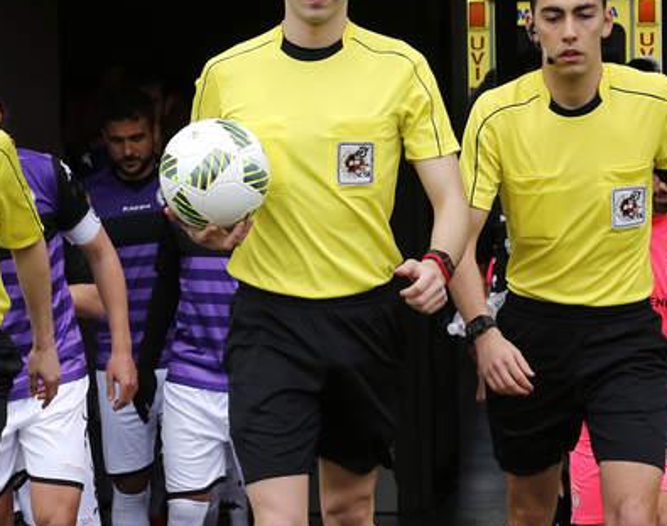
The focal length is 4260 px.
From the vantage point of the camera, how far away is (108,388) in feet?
46.0

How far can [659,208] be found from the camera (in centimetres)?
1384

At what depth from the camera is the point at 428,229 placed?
21.3 m

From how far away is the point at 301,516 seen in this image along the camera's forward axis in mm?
9613

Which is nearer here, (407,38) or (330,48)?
(330,48)

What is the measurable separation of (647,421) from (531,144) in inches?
32.5

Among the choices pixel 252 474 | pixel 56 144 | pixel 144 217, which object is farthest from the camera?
pixel 56 144

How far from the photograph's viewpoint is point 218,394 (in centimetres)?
1506

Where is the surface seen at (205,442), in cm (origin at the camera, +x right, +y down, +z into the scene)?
(-45, 63, 1507)

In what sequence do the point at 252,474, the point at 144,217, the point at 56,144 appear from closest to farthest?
1. the point at 252,474
2. the point at 144,217
3. the point at 56,144

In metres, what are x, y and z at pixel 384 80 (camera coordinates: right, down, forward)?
(0.12, -0.43, 9.94)

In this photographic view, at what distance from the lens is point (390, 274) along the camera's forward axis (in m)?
10.1

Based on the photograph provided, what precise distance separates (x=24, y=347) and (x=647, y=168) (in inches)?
152

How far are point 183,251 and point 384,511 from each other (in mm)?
6022

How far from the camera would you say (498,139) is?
10649mm

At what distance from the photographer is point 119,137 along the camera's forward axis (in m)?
15.5

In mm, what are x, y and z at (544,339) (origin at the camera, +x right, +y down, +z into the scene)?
(526, 189, 10622)

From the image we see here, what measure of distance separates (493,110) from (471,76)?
11.5 m

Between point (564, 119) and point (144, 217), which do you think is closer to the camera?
point (564, 119)

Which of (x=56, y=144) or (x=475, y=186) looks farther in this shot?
(x=56, y=144)

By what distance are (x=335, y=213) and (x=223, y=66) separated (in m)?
0.51

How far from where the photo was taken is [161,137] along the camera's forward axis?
16311mm

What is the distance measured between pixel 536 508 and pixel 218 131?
1.91 metres
